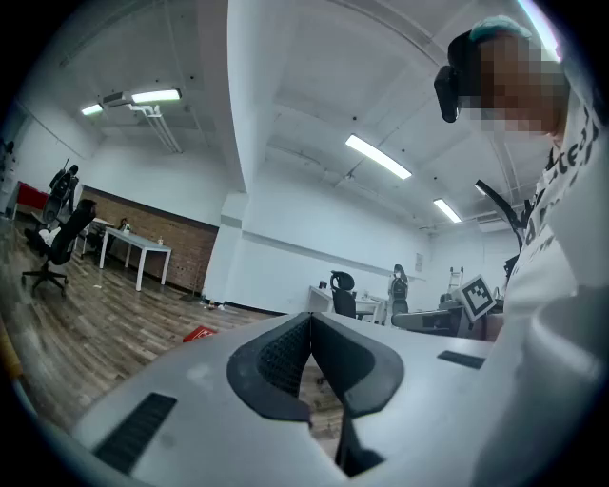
Quick one: the spot at pixel [384, 160] nearer the lens than the spot at pixel [277, 156]? yes
Using depth, how far is the spot at pixel [384, 160] from the spot at pixel [282, 131]? Answer in meters. Round it. 1.9m
For this image, determine the depth of the spot at pixel [238, 115]. Answer in meters. Round it. 1.0m
Distance of the spot at pixel [227, 271] from the lens? Answer in meters. Round it. 2.4m
